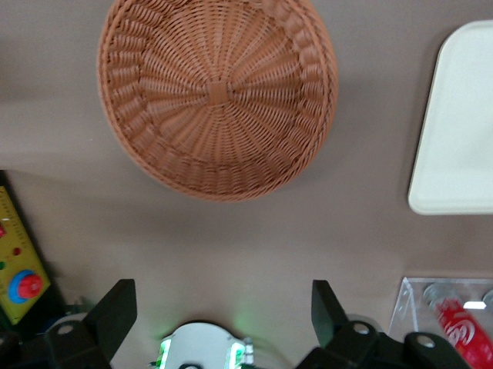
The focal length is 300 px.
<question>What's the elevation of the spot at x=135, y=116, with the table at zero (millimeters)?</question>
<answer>29</answer>
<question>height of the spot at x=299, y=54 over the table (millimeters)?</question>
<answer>20</answer>
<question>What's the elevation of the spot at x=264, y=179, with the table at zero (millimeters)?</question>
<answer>42</answer>
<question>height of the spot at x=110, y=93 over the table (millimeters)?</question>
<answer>52</answer>
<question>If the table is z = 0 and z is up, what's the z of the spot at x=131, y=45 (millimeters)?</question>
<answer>29</answer>
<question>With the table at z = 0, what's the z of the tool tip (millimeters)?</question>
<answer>306</answer>
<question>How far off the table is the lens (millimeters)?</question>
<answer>423</answer>
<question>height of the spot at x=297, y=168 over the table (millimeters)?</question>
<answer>54</answer>
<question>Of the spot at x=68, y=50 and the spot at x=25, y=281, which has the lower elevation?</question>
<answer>spot at x=68, y=50</answer>
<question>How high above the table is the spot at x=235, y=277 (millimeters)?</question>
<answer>0</answer>
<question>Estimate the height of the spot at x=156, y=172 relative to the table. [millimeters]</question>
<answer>53</answer>
